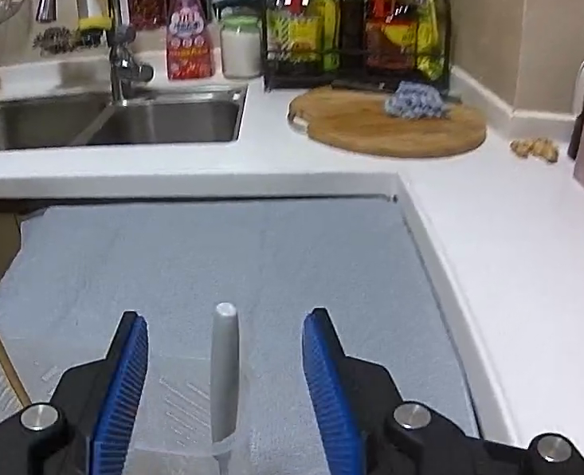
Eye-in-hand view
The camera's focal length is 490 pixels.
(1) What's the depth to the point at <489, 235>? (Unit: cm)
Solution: 53.0
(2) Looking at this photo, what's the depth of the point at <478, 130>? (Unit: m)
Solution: 0.769
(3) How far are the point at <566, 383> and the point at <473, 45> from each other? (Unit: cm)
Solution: 73.1
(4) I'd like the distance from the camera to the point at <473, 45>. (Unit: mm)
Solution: 867
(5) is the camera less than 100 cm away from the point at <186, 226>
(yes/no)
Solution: Yes.
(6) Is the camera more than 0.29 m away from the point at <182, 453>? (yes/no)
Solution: No.
